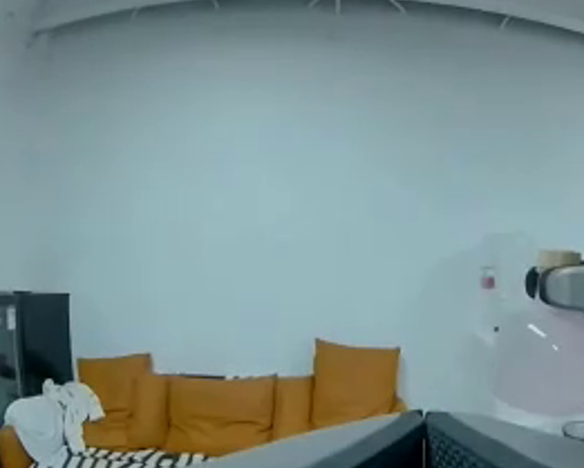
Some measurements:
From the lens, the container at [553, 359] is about 0.15m away.
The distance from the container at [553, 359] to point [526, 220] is 1.86m.
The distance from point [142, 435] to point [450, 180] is 2.06m.
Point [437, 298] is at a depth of 1.65m.
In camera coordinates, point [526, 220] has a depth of 1.60m.
